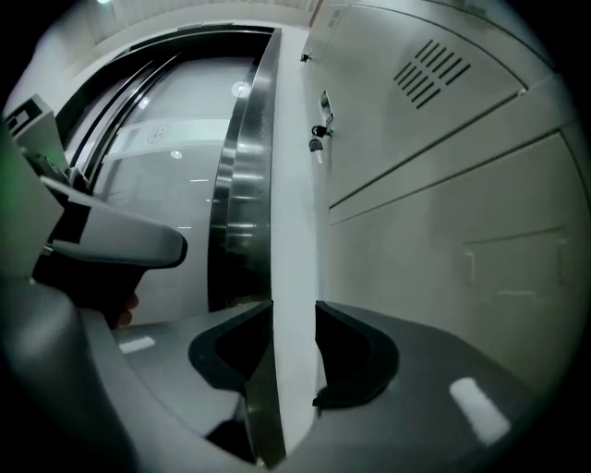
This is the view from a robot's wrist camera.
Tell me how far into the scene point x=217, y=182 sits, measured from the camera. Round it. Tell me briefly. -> About 43 centimetres from the camera.
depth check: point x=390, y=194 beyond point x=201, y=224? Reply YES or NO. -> NO
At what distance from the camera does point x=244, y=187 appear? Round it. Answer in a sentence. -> The camera is 24 centimetres from point x=244, y=187.
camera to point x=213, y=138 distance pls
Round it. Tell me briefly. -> Estimated at 46 centimetres.
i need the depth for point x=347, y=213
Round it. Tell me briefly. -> Roughly 18 centimetres from the viewpoint.
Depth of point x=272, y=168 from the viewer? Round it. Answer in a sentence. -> The depth is 27 centimetres.
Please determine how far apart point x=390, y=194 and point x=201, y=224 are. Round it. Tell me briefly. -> Approximately 49 centimetres.
